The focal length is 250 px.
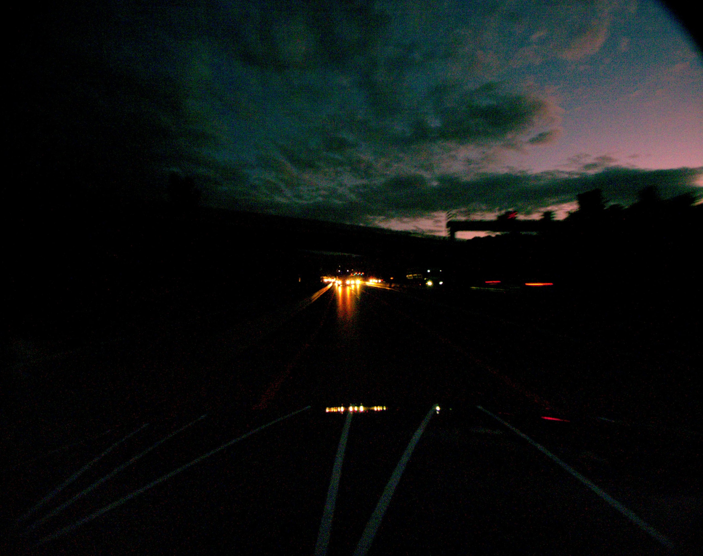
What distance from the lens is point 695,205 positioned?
93.0ft

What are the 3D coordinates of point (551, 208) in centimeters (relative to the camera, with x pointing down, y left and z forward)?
(-680, -1877, 2332)

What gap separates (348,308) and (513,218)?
64.2 ft

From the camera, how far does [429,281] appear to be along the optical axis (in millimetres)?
43822

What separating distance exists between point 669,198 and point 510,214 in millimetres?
24097

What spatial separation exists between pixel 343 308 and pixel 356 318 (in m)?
3.23

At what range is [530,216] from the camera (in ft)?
77.4

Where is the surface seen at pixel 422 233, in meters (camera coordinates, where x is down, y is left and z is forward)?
(-7.16, -10.63, 37.55)

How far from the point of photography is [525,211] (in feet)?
75.2

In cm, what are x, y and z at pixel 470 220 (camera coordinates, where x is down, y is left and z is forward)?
(-569, -1115, 2350)

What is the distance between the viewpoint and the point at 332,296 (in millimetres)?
22037

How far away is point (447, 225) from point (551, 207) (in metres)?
9.62

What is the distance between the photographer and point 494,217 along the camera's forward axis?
2338 centimetres

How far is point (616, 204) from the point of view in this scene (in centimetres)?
4586

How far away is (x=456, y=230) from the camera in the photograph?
23.5 meters

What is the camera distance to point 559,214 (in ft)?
77.2
